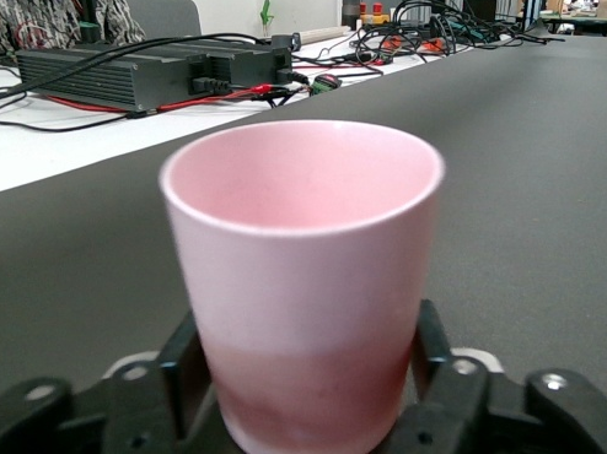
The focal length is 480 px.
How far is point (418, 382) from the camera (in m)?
0.137
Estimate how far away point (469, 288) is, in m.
0.211
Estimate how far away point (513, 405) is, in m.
0.106
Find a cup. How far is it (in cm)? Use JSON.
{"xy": [301, 220], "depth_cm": 15.5}
